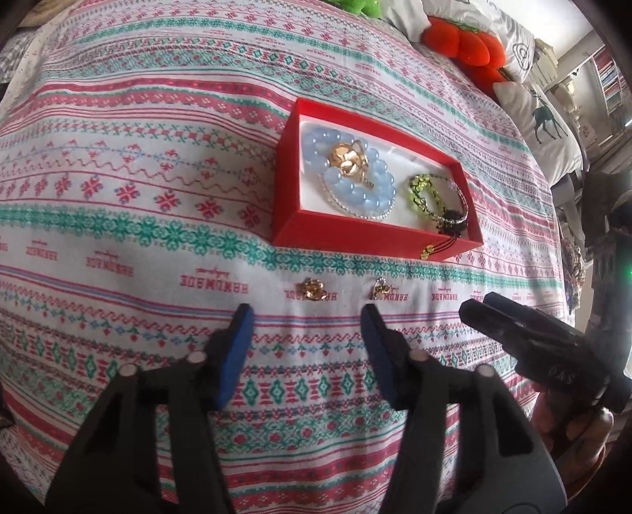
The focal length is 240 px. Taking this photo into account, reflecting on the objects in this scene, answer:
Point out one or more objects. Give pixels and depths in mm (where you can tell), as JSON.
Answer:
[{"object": "green bracelet", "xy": [424, 193]}, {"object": "blue bead bracelet", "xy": [355, 189]}, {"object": "red box", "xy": [371, 237], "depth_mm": 160}, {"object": "gold earring", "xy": [312, 289], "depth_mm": 173}, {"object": "patterned bedspread", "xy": [138, 189], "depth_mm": 127}]

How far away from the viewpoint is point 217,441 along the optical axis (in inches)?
4.20

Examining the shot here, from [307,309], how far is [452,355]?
164mm

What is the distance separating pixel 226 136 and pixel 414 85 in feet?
1.120

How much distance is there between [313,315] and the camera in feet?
0.549

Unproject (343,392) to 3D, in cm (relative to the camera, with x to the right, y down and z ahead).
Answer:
(2.8, 10.5, 15.5)

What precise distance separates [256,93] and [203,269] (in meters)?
0.162

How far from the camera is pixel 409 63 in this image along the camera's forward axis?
1.017ft

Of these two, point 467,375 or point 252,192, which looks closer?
point 467,375

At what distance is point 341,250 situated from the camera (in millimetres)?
187

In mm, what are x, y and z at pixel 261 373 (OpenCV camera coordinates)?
(-28, 78, 138)

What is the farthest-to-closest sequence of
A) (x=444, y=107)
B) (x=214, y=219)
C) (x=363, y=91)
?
(x=444, y=107) → (x=363, y=91) → (x=214, y=219)

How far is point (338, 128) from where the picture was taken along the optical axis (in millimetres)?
172

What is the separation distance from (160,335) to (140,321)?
0.015 m

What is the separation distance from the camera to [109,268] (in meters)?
0.115

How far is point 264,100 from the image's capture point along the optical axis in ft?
0.619

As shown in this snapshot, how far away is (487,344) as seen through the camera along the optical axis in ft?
0.749

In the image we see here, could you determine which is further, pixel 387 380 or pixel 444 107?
pixel 444 107
